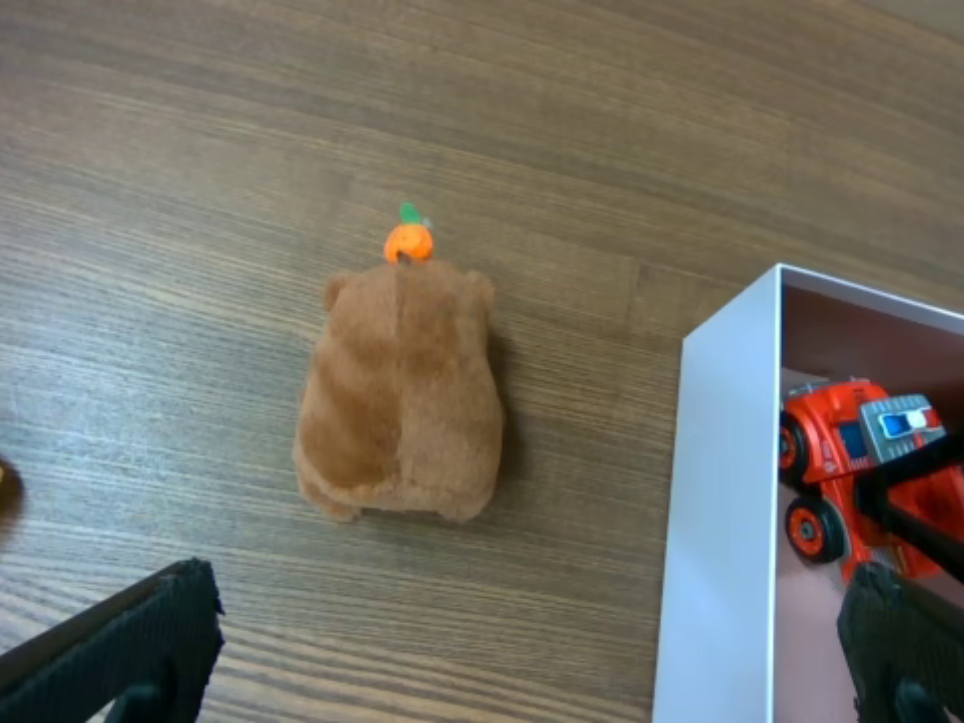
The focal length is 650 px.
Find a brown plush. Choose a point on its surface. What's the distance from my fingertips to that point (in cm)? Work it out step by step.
Where the fingertips would meet: at (527, 594), depth ≈ 9.5 cm
Brown plush: at (400, 408), depth ≈ 22.3 cm
Forward = object depth − fingertip depth = 22.3 − 9.5 = 12.8 cm
Right of the fingertips ≈ -4.4 cm
Down from the fingertips ≈ -1.8 cm
Total distance = √(forward² + right² + down²) = √(12.8² + (-4.4)² + (-1.8)²) = 13.7 cm
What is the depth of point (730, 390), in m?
0.29
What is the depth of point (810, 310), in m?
0.30
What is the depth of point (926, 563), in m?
0.29
